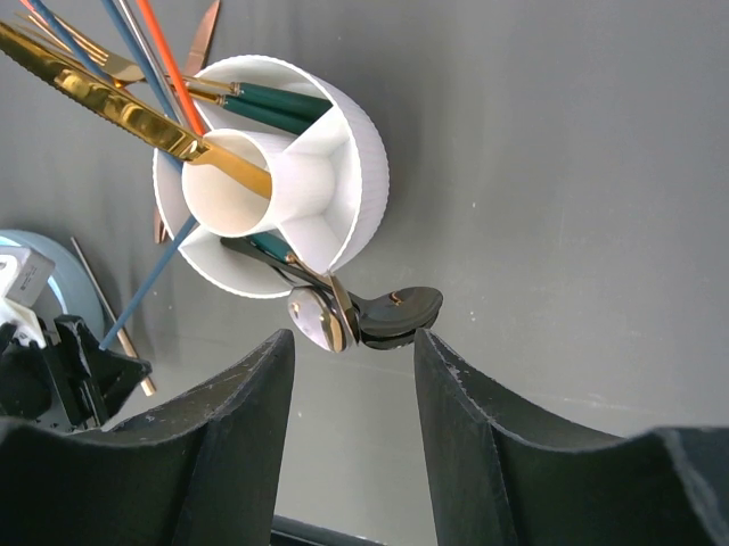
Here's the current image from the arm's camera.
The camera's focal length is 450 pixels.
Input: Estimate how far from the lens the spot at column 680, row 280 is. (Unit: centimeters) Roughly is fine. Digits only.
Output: 30
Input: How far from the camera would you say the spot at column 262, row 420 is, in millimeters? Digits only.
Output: 98
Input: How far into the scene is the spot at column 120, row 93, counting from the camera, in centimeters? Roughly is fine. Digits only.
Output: 21
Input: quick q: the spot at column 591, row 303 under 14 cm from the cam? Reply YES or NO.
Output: NO.
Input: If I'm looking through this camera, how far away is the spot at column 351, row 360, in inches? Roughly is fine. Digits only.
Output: 15
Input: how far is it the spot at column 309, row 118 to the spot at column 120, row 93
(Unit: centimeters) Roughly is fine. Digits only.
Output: 12
